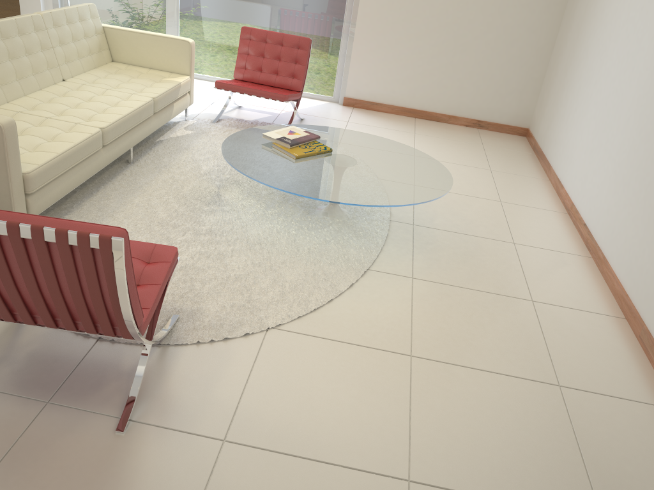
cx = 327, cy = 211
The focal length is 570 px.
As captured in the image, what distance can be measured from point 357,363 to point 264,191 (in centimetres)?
181

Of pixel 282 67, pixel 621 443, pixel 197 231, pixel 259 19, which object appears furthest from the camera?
pixel 259 19

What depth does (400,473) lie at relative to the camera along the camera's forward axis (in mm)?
2090

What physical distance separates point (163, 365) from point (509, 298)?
195cm

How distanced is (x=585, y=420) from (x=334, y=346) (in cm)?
114

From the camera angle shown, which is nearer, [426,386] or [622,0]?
[426,386]

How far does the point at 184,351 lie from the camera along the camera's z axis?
2.52 metres

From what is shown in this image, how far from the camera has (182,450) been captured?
205 centimetres

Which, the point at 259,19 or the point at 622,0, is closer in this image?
the point at 622,0

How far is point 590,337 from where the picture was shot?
302 centimetres

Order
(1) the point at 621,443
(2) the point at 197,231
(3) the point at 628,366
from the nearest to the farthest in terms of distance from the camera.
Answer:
(1) the point at 621,443
(3) the point at 628,366
(2) the point at 197,231

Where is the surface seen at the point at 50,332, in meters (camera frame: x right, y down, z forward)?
(-1.23, 0.54, 2.51)

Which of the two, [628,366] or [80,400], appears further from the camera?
[628,366]

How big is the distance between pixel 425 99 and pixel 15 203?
4460 millimetres

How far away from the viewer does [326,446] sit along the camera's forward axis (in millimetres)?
2153

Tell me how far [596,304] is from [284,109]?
3706mm

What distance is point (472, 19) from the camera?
19.1 ft

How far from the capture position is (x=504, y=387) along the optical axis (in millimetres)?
2580

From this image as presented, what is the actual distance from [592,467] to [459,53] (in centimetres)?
462

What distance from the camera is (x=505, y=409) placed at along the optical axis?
2460 millimetres

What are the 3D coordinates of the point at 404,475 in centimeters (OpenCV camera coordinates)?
(29, 97, 208)

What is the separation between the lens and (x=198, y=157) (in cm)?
449

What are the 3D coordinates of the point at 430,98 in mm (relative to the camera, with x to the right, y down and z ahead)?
(1136, -1246, 6225)
